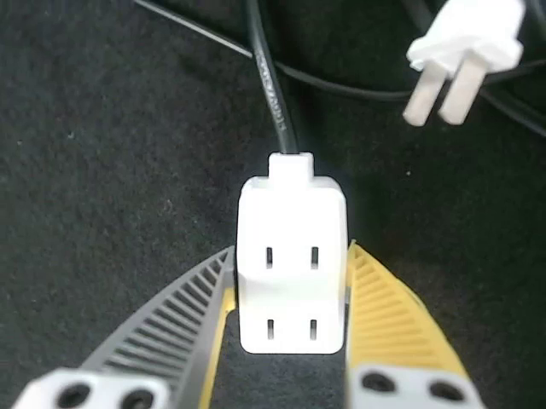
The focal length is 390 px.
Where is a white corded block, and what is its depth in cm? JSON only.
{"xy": [293, 210], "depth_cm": 10.0}
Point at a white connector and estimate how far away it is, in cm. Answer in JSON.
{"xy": [469, 43], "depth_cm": 8.3}
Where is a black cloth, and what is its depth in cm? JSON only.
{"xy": [137, 128], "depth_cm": 12.4}
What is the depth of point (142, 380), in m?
0.071
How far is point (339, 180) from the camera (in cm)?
11.6
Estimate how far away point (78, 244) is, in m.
0.139
